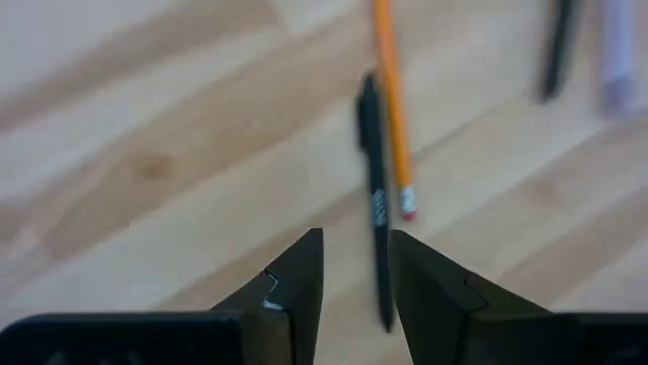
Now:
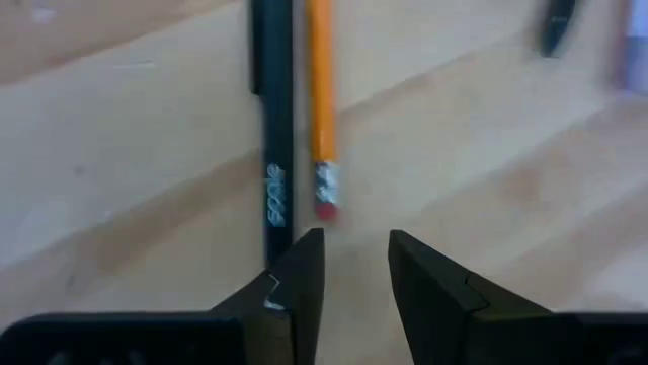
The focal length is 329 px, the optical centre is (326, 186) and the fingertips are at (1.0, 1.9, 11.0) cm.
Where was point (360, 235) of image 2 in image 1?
[431, 230]
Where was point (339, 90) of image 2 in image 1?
[412, 140]
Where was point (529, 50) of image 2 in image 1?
[533, 100]
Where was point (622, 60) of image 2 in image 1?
[603, 98]
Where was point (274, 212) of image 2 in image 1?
[380, 217]
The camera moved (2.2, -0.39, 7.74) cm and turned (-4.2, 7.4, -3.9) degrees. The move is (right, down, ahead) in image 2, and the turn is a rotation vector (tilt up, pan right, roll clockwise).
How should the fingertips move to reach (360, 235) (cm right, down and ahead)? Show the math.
In image 1: (431, 230)
Lens distortion: small
Without the rotation = (431, 230) rotated by (4.2, -7.4, 3.9) degrees = (383, 210)
Parallax in y = 210 − 235 = -25 px
Pixels from centre = 210 − 186 = 24 px
Depth = (focal length × move down − pixels from centre × move ahead) / parallax = (329 × (-0.39) − 24 × 7.74) / (-25) = (-128.31 − 185.76) / (-25) = -314.07 / (-25) = 12.6 cm
Right of the camera = (x − centre x) × depth / focal length = (360 − 326) × 12.6 / 329 = 1.3 cm
Down from the camera = (y − centre y) × depth / focal length = (235 − 186) × 12.6 / 329 = 1.9 cm
Offset = (right, down, depth) − fingertips = (1.3, 1.9, 12.6) − (1.0, 1.9, 11.0) = (0.3, 0.0, 1.6) cm
Would the fingertips close on that exact spot? no
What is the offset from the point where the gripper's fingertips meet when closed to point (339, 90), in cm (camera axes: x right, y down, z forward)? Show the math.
In image 1: (412, 140)
Lens distortion: small
Without the rotation = (412, 140) rotated by (4.2, -7.4, 3.9) degrees = (372, 121)
Parallax in x = 372 − 339 = 33 px
Pixels from centre = 372 − 326 = 46 px
Depth = (focal length × move right − pixels from centre × move ahead) / parallax = (329 × 2.2 − 46 × 7.74) / 33 = (723.8 − 356.04) / 33 = 367.76 / 33 = 11.1 cm
Right of the camera = (x − centre x) × depth / focal length = (339 − 326) × 11.1 / 329 = 0.4 cm
Down from the camera = (y − centre y) × depth / focal length = (90 − 186) × 11.1 / 329 = -3.2 cm
Offset = (right, down, depth) − fingertips = (0.4, -3.2, 11.1) − (1.0, 1.9, 11.0) = (-0.6, -5.1, 0.1) cm
Would the fingertips close on that exact spot? no
